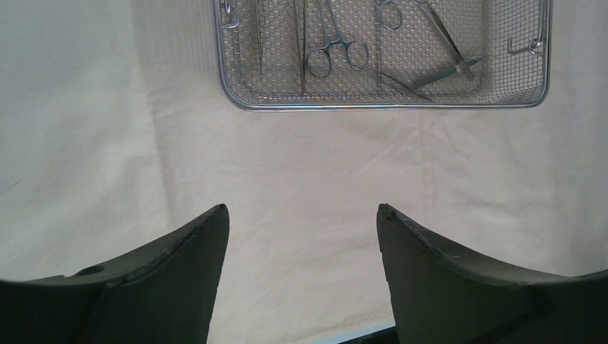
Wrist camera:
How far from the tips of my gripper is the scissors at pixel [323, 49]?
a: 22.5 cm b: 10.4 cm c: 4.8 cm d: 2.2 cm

a

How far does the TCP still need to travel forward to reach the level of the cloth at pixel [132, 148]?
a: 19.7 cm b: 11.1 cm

b

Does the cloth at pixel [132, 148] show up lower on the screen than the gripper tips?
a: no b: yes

a

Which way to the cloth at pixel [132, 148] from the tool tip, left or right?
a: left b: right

a

